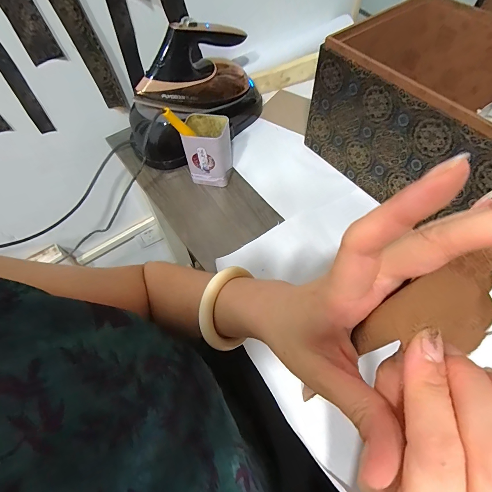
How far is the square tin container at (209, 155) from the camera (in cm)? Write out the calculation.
Opposite edges: (202, 113), (209, 185)
Physical size parallel to the image plane ≈ 12.8 cm
Size in the image = √((209 - 202)² + (185 - 113)²) = 72 px
Focal length ≈ 300 px
Depth = focal length · physical size / size in the image = 300 · 12.8 / 72 = 53.3 cm
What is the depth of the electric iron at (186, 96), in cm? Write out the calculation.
Opposite edges: (186, 17), (186, 164)
Physical size parallel to the image plane ≈ 26.7 cm
Size in the image = 164 - 17 = 147 px
Depth = focal length · physical size / size in the image = 300 · 26.7 / 147 = 54.5 cm
